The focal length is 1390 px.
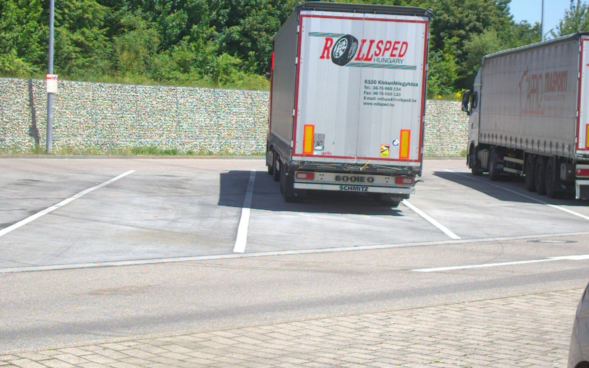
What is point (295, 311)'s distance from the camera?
1229 centimetres

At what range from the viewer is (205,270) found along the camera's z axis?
1637cm

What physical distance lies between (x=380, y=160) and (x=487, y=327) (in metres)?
16.4

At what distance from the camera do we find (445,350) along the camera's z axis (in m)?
9.43

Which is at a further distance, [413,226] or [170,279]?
[413,226]

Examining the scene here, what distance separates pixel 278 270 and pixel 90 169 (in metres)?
23.3

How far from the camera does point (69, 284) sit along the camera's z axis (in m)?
14.4

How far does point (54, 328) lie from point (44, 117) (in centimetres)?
3812

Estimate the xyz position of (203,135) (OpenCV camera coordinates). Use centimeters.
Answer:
(-351, -186, 5339)

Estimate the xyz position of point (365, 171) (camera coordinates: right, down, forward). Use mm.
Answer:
(1553, -270, 30194)

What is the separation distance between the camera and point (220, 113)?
54.1 meters

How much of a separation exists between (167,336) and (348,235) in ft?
40.2

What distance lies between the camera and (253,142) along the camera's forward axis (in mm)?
55121

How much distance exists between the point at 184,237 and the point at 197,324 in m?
9.57

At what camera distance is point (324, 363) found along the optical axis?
8714mm

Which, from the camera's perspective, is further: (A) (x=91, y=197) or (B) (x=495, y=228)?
(A) (x=91, y=197)

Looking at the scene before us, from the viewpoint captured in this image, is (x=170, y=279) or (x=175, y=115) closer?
(x=170, y=279)

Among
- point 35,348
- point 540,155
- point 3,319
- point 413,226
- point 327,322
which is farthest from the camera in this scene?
point 540,155

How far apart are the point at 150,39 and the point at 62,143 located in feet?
28.2

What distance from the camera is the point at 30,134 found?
47774 millimetres

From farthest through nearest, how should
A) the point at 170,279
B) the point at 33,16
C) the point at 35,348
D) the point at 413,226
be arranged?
1. the point at 33,16
2. the point at 413,226
3. the point at 170,279
4. the point at 35,348

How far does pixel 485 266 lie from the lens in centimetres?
1734

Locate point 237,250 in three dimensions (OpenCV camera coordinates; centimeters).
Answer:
(-80, 92, 1945)
